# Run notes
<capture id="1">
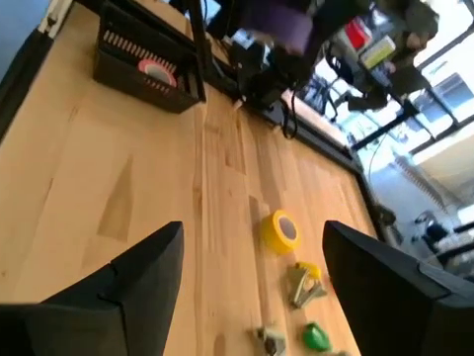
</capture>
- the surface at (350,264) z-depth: 88 millimeters
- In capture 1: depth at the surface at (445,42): 3865 millimeters
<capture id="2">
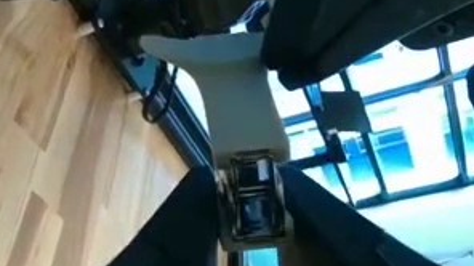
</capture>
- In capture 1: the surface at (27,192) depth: 282 millimeters
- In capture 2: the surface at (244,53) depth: 113 millimeters
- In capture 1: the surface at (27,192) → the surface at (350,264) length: 294 millimeters
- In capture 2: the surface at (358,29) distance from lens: 103 millimeters
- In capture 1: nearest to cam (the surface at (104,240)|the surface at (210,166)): The surface at (104,240)
